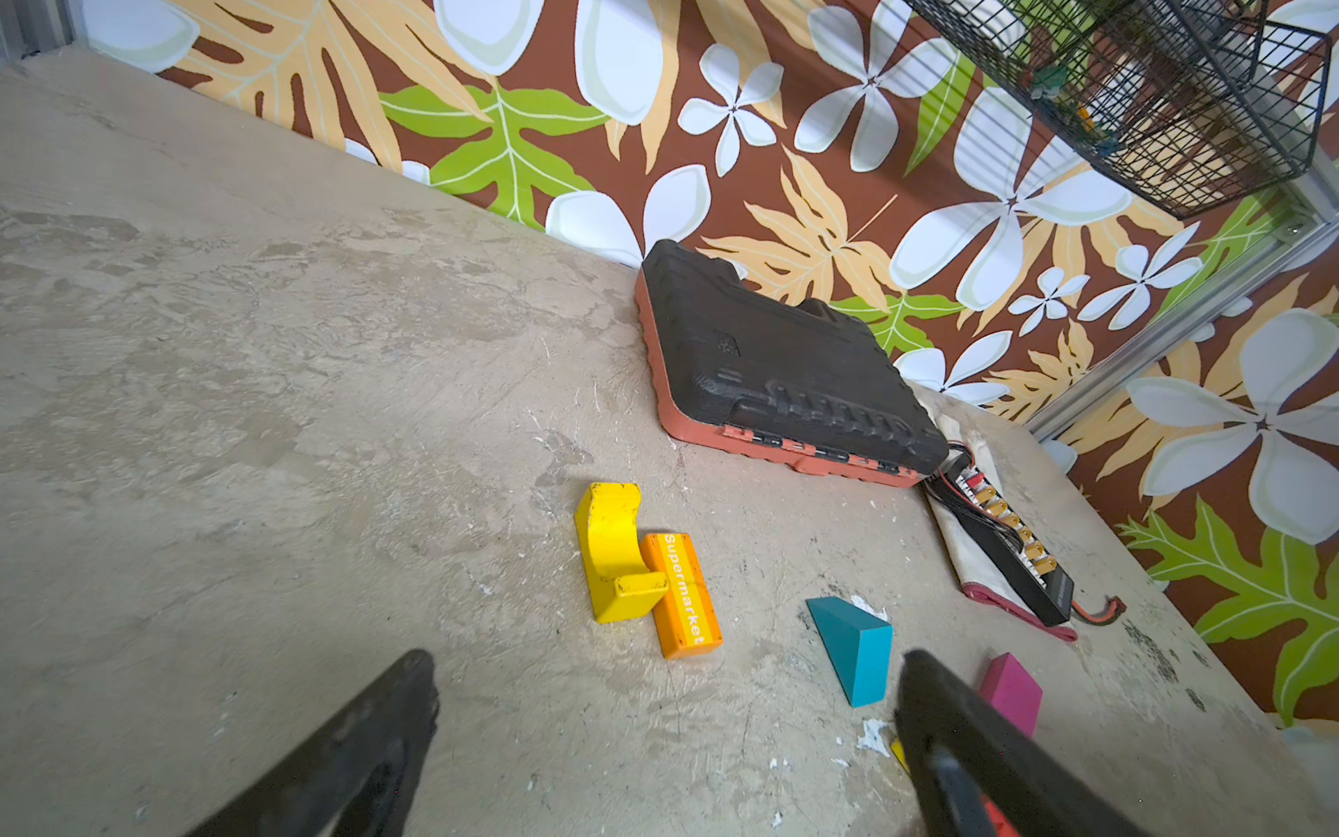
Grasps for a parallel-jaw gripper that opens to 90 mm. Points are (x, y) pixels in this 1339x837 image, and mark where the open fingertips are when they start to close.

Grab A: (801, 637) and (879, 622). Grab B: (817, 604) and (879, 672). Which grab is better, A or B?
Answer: A

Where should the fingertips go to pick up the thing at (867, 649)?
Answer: [[832, 678], [894, 679]]

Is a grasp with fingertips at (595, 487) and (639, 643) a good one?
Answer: Yes

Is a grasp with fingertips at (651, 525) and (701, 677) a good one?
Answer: Yes

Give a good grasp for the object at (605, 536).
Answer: [[574, 605], [713, 586]]

